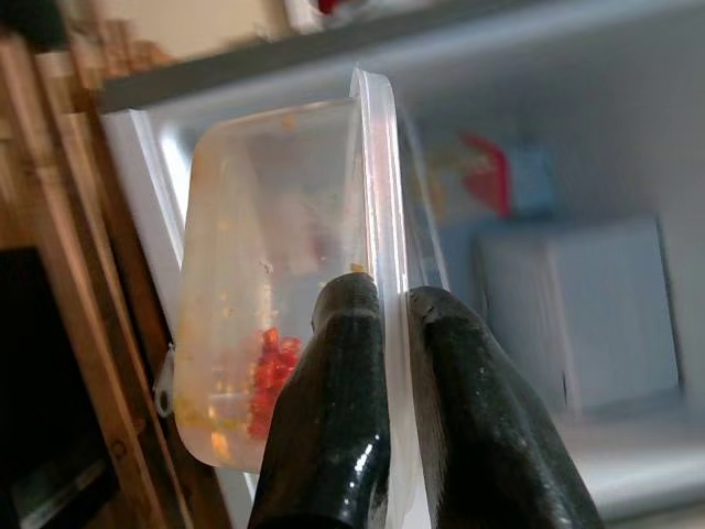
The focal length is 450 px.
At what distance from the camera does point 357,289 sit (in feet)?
0.286

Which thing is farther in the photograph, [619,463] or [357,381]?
[619,463]

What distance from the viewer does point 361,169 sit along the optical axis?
0.121 meters

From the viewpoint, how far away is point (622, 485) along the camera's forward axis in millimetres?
350

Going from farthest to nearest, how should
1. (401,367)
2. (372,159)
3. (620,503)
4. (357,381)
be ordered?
(620,503) → (372,159) → (401,367) → (357,381)

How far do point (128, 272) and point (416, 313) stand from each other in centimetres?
25.4

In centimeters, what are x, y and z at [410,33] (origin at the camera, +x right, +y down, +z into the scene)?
(3.8, -14.8, 29.1)

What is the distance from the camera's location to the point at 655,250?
1.369ft

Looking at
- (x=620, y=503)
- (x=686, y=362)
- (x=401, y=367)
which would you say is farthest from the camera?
(x=686, y=362)

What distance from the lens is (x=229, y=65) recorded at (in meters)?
0.296

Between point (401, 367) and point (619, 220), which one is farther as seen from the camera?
point (619, 220)

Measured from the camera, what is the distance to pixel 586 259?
16.61 inches

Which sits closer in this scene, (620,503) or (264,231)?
(264,231)

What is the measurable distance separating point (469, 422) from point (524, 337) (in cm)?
48.7

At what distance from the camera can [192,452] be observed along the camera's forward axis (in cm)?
12.3

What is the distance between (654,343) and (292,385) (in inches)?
18.51

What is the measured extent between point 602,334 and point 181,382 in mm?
420

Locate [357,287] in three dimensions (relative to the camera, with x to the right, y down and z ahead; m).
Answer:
(0.001, 0.005, 0.089)

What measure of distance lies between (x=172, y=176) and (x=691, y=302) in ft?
1.511

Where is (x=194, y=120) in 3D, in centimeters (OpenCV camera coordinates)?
(-10.9, -9.5, 30.5)

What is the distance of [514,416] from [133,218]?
298 mm

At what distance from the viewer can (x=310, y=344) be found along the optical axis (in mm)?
73

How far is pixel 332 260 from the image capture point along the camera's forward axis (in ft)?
0.410
